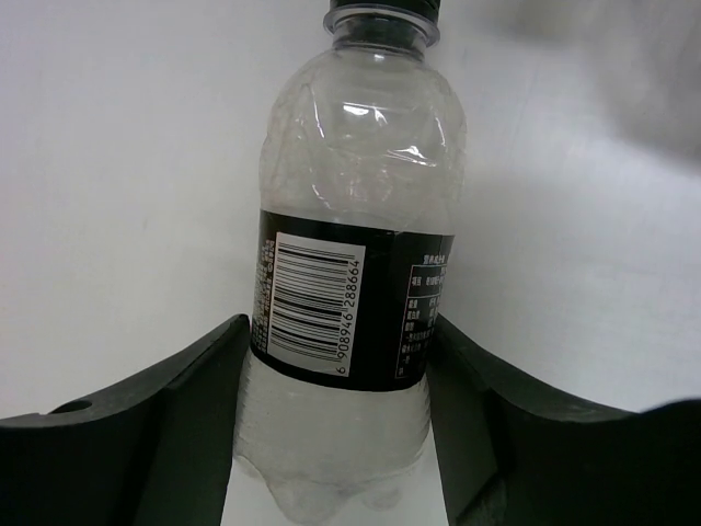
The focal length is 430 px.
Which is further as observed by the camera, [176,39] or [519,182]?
[176,39]

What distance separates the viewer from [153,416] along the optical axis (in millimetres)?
77

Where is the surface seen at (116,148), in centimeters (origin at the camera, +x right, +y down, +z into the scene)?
(-11.3, -5.6, 20.5)

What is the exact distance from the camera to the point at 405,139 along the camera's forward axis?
10.7cm

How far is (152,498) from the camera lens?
0.251 ft

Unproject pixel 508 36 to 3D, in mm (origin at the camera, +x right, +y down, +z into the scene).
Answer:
(50, -74, 138)

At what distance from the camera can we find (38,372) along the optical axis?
25.7 cm

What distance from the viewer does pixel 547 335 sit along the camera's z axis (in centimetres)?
14.9

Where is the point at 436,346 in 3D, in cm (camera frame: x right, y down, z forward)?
(2.3, 2.3, 12.1)

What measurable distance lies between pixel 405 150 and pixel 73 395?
0.814 feet

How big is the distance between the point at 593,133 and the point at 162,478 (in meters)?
0.15

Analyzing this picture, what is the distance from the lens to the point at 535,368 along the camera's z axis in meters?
0.15

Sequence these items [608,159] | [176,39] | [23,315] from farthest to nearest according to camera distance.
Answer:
[23,315] > [176,39] > [608,159]

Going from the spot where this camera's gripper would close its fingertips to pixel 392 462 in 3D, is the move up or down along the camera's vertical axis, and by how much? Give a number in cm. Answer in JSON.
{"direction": "down", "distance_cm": 3.5}

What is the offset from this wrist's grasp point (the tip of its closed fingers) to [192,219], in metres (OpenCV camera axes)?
(-0.068, -0.040, 0.047)

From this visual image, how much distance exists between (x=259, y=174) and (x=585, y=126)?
120 mm

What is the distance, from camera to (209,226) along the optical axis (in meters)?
0.19

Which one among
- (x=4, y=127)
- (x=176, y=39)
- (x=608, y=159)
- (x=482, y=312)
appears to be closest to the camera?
(x=608, y=159)

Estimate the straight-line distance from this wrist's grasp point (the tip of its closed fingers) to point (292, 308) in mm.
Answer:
42

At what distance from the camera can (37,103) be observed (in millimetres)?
220

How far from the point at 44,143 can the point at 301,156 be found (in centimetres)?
19.0

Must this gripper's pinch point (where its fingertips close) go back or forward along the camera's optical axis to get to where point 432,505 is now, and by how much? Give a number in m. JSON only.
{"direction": "forward", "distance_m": 0.027}

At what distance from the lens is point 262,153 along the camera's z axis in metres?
0.18

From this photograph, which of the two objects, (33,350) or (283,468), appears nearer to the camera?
(283,468)

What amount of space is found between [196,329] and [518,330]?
14.3 centimetres

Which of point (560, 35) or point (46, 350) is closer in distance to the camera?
point (560, 35)

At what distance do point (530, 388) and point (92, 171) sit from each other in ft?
0.73
